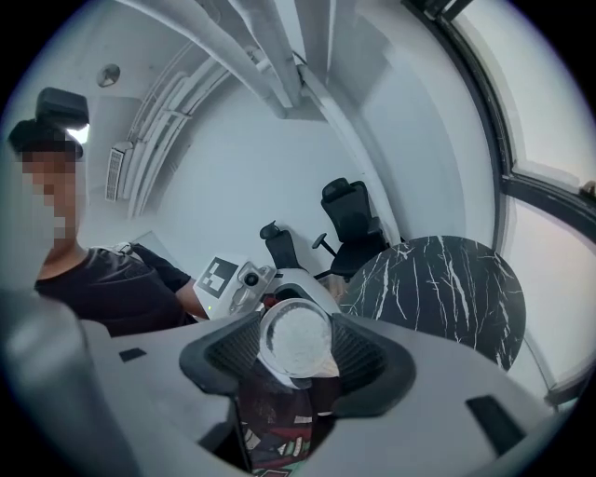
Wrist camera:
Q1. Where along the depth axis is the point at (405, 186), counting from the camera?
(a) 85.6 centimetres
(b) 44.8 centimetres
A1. (a) 85.6 centimetres

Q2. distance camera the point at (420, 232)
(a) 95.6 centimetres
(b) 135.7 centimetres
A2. (a) 95.6 centimetres

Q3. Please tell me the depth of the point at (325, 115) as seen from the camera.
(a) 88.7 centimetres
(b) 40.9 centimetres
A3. (a) 88.7 centimetres

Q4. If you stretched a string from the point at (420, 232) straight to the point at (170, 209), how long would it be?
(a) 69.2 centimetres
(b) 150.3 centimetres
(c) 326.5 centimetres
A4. (c) 326.5 centimetres

